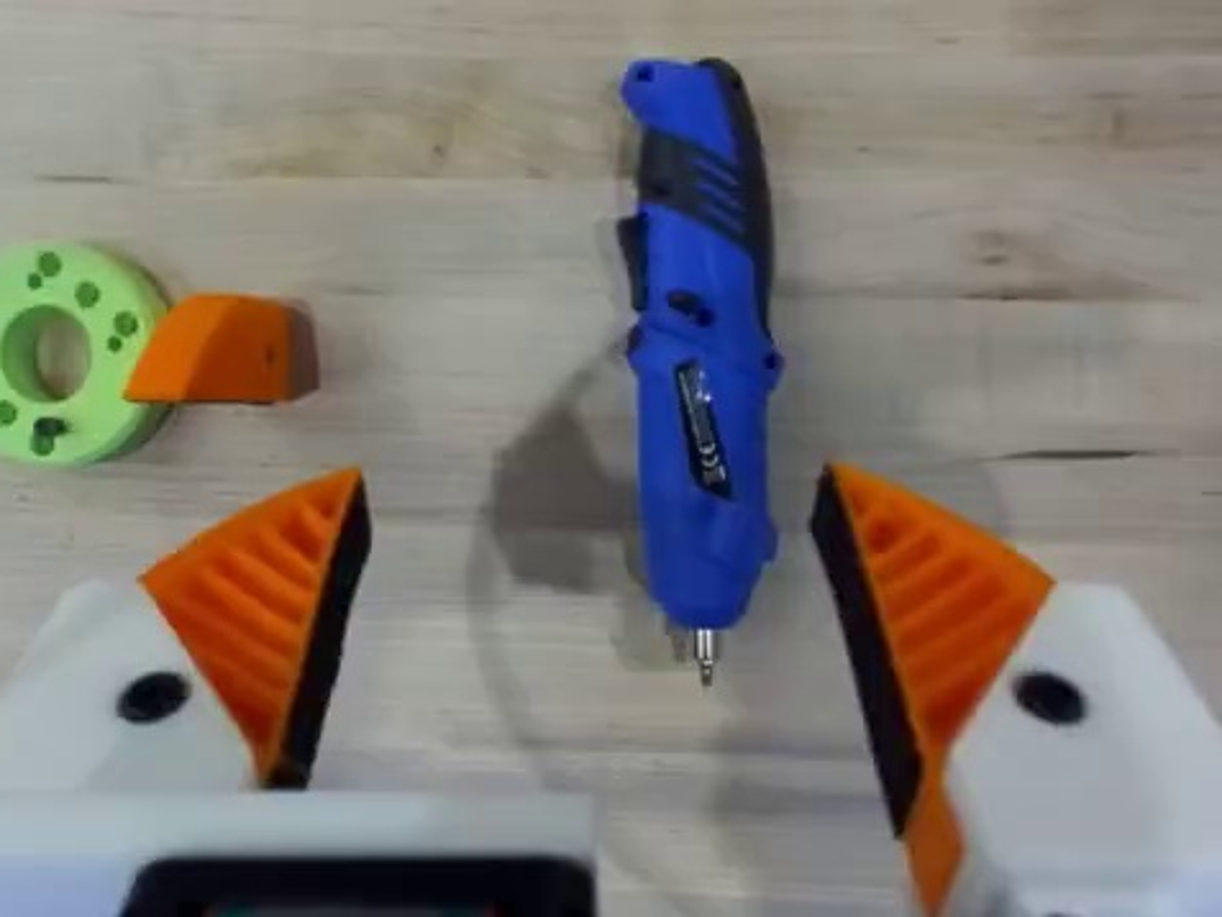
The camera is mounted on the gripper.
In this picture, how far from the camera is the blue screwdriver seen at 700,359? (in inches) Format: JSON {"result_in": 12.7}
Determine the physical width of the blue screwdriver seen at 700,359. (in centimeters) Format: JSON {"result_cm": 5.3}
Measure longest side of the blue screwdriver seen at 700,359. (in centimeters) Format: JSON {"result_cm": 19.9}
